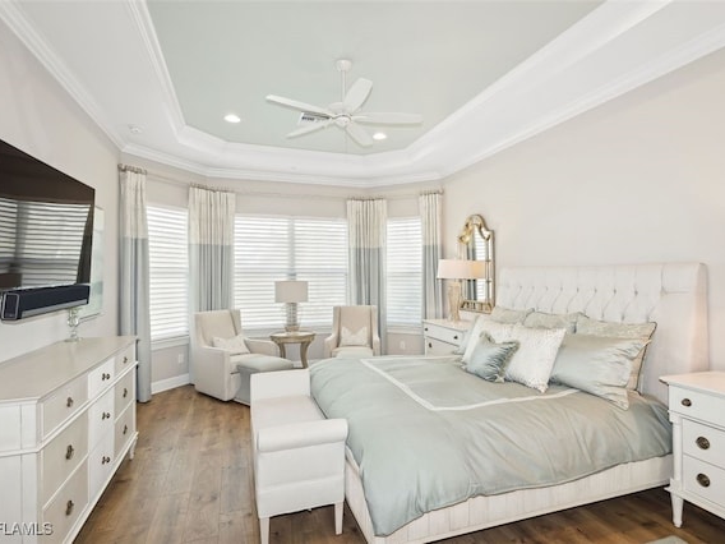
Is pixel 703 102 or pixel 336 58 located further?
pixel 336 58

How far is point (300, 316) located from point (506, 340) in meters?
3.73

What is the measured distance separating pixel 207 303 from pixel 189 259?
2.04 feet

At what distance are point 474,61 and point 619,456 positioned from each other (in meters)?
2.89

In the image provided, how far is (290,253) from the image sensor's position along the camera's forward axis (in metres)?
6.12

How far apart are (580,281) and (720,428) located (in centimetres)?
150

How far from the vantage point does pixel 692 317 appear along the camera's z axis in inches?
98.8

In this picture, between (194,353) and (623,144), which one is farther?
(194,353)

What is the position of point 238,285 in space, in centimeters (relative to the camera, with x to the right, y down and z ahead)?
(-178, 19, 584)

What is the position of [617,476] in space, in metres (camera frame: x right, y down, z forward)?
(1.45, 1.17, 2.26)

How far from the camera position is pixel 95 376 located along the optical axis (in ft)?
7.92

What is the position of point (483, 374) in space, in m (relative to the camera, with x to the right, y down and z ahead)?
(0.86, 0.73, 2.84)

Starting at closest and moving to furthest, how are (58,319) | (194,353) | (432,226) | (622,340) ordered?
(622,340)
(58,319)
(194,353)
(432,226)

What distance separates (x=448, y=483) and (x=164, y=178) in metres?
4.87

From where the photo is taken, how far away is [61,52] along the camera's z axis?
110 inches

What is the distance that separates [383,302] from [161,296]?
119 inches

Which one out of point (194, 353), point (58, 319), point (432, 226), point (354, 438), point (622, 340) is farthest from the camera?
point (432, 226)

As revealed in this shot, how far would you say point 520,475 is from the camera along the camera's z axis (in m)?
1.99

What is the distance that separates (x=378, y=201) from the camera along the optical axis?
6.20 metres

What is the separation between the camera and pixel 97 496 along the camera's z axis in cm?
243

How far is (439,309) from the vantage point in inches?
225

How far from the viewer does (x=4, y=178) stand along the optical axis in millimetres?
1999

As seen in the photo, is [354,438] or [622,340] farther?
[622,340]
